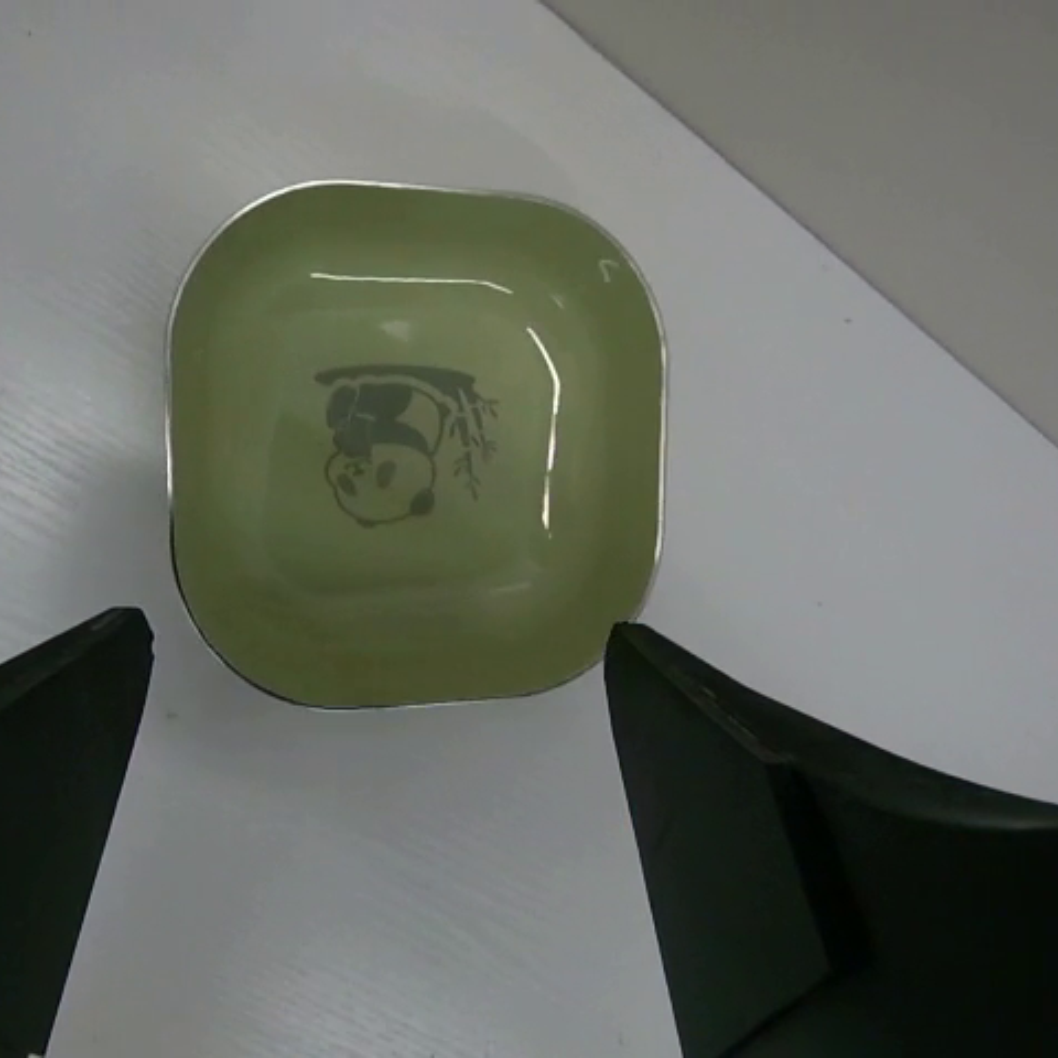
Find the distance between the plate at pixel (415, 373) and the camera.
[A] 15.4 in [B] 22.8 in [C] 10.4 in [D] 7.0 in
C
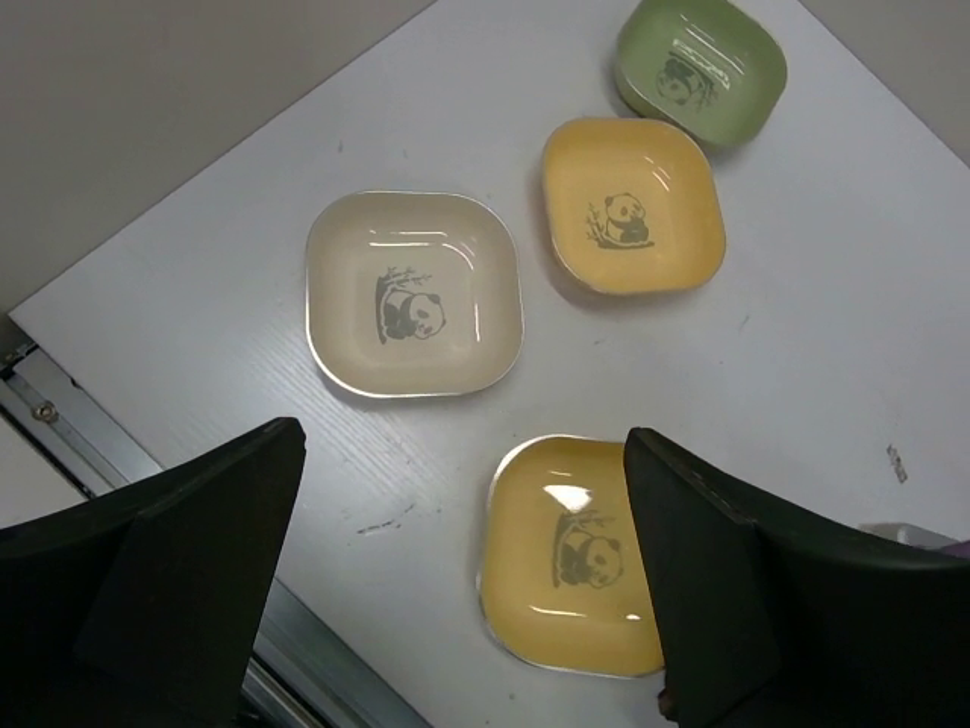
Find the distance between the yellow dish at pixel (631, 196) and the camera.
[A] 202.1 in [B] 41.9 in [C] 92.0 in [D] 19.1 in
D
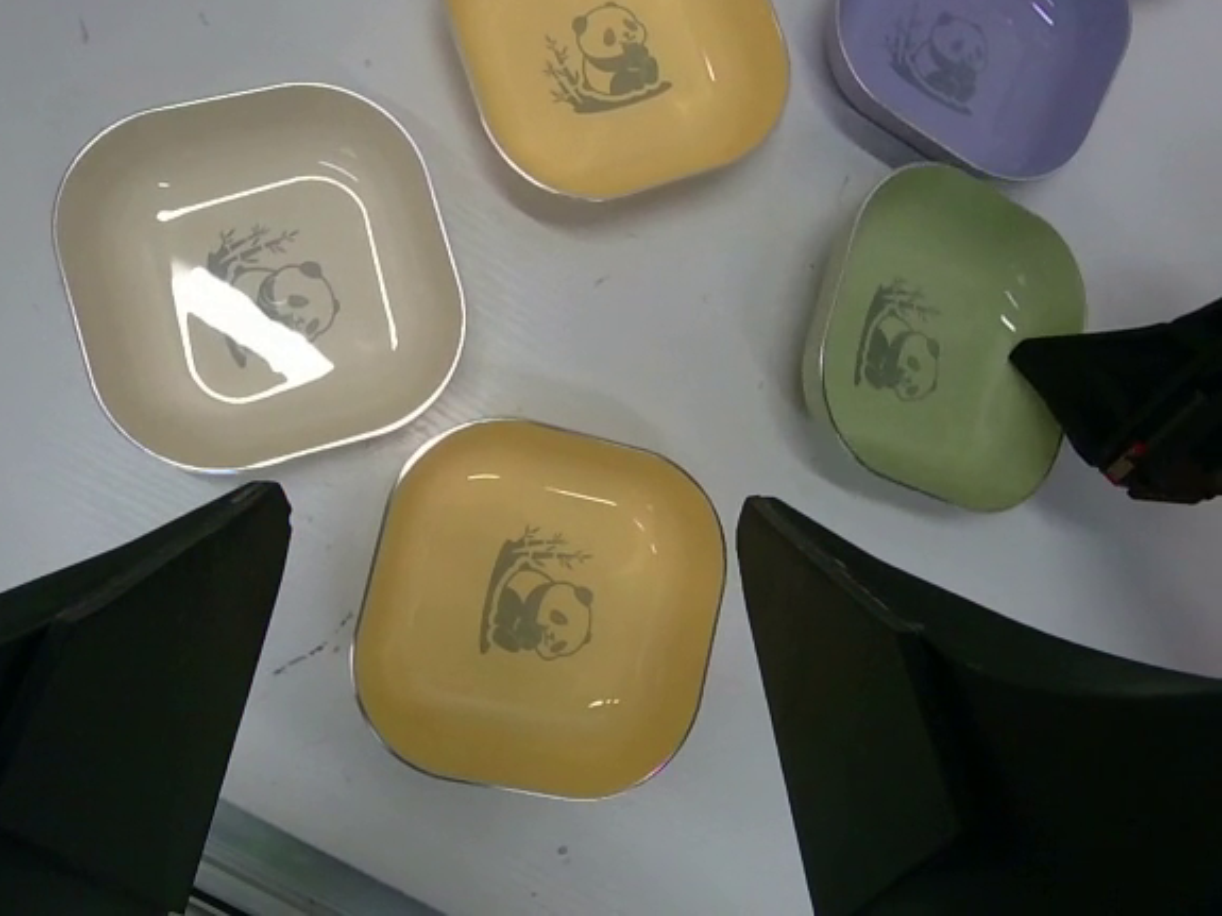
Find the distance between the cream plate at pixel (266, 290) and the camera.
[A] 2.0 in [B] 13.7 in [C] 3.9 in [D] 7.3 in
B
